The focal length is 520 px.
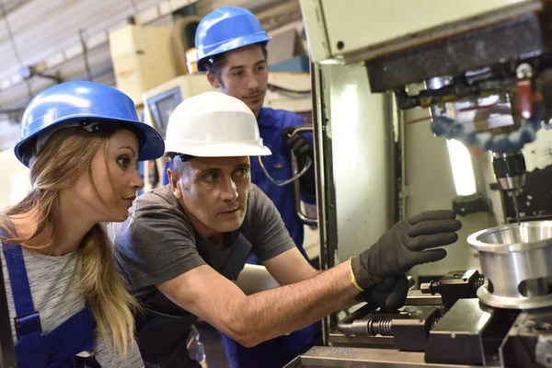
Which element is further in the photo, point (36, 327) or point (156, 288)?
point (156, 288)

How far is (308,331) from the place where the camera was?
1612mm

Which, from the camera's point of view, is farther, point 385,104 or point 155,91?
point 155,91

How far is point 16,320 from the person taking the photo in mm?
1006

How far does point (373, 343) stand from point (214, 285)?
36 centimetres

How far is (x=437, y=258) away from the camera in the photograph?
1.00m

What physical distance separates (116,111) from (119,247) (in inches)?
13.8

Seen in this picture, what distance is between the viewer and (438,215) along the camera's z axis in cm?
102

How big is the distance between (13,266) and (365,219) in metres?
0.87

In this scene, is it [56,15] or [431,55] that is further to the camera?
[56,15]

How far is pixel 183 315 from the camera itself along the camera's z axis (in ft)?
4.46

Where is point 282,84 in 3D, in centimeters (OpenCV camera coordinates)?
(4, -51, 263)

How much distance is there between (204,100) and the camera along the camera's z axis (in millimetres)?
1296

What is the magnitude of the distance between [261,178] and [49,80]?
370cm

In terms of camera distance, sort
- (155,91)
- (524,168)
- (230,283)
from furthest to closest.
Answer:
(155,91)
(230,283)
(524,168)

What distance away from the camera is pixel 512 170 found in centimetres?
92

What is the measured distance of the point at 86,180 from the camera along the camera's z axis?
1.09m

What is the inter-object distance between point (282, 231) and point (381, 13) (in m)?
0.87

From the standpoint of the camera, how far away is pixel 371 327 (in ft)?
3.15

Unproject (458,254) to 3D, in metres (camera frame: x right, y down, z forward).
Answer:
(0.53, 0.20, 1.49)

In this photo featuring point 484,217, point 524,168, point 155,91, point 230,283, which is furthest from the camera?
point 155,91

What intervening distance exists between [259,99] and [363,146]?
55 cm

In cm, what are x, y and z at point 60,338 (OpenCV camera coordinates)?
(-45, 32, 108)
